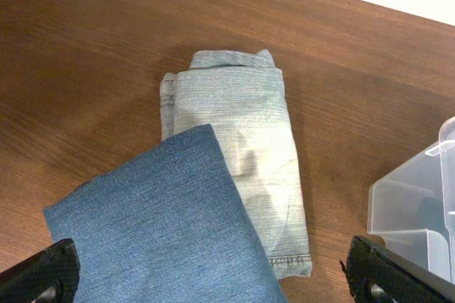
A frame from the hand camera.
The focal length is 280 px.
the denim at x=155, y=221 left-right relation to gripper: Left
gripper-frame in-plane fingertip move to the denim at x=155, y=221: Left 4.9 cm, down 7.8 cm
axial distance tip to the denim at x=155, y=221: 11.1 cm
